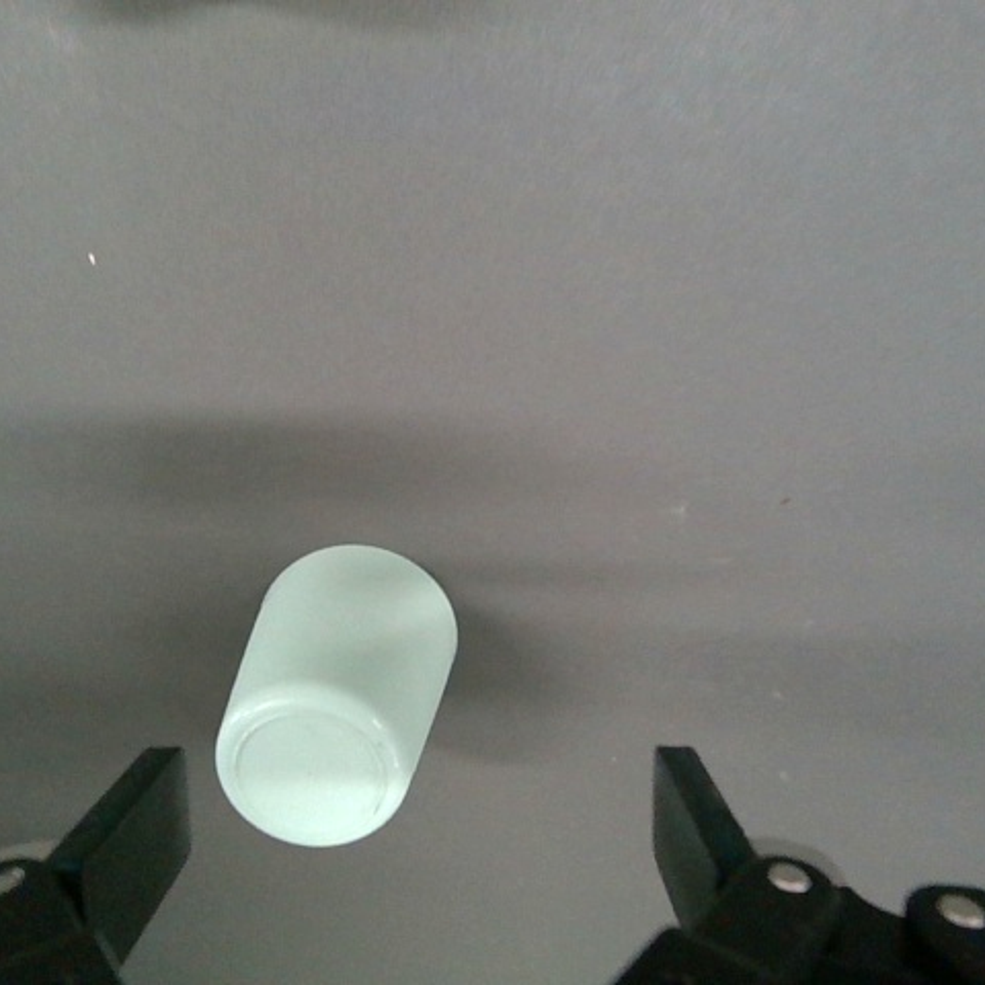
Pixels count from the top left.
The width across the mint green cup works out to 5.9 cm.
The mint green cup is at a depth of 20.4 cm.
